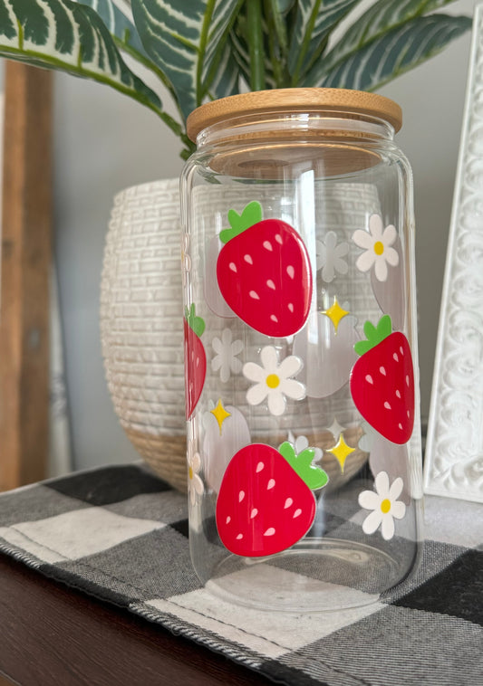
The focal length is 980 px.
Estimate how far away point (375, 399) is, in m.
0.311
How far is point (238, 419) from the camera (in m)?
0.322
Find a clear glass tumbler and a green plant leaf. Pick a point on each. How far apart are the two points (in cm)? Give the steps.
Clear glass tumbler: at (301, 349), depth ~ 31.6 cm
Green plant leaf: at (390, 52), depth ~ 41.4 cm
Offset across the image ~ 13.2 cm
Depth offset = 41.4 - 31.6 = 9.8 cm
Distance = sqrt(offset across the image**2 + depth offset**2) = sqrt(13.2**2 + 9.8**2) = 16.4 cm
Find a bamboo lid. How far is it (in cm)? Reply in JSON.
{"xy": [294, 104], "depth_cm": 28.9}
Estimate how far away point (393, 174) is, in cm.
33.2
